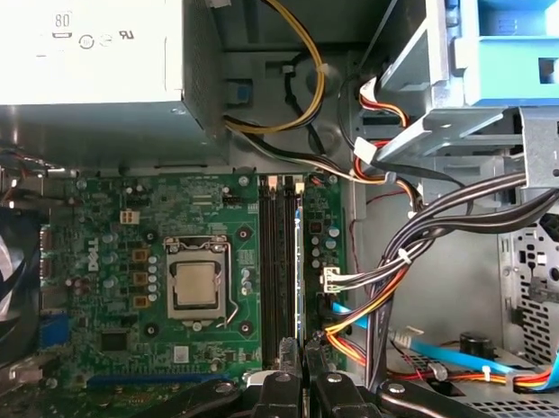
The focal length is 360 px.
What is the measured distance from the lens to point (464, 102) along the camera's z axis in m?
0.150

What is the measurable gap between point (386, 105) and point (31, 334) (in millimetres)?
271

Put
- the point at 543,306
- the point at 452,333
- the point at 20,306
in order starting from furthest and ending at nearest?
the point at 452,333, the point at 543,306, the point at 20,306

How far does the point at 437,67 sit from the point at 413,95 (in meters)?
0.113

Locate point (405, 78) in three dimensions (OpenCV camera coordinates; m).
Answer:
(0.080, -0.082, 0.225)

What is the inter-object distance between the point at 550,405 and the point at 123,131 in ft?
0.936

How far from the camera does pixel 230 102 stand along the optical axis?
306 mm

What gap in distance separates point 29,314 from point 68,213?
8.8 cm

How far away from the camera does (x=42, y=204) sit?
0.258 m

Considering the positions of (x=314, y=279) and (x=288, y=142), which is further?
(x=288, y=142)

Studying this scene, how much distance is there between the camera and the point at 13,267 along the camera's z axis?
0.731 ft

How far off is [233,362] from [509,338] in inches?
9.31

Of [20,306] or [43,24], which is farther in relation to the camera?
[20,306]

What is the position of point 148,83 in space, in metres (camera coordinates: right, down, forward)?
(-0.055, -0.054, 0.152)

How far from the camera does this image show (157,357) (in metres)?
0.281

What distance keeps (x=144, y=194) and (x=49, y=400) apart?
0.161 metres

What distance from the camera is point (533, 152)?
0.148 metres

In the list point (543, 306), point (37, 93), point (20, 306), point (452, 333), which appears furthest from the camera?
point (452, 333)

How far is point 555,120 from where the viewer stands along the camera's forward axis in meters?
0.149

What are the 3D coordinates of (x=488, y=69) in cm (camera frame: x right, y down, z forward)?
(8.3, -5.6, 14.2)

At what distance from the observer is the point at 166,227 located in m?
0.289

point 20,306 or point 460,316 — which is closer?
point 20,306

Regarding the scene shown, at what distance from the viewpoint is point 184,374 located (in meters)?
0.280
